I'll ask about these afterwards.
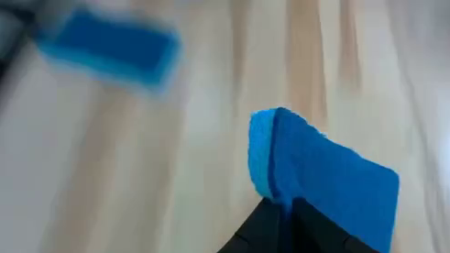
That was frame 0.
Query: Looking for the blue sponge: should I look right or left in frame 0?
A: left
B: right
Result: A
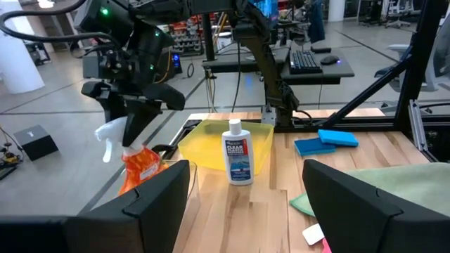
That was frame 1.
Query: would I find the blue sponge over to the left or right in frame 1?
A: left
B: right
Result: B
